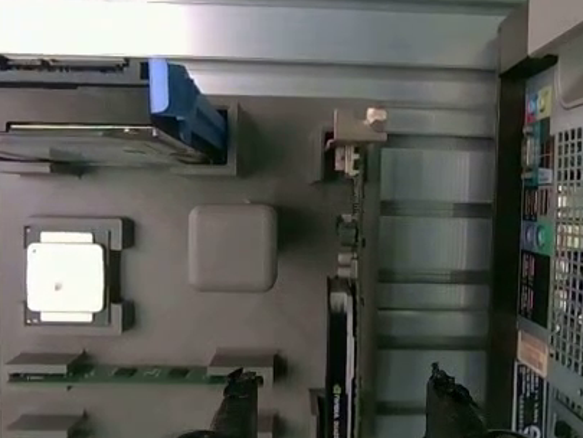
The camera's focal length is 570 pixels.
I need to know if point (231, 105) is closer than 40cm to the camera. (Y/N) Y
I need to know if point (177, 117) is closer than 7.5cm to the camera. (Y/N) N
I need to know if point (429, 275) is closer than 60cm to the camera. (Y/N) Y
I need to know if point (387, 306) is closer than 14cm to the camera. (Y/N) N
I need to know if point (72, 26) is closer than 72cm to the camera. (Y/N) Y
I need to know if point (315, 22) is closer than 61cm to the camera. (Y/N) Y
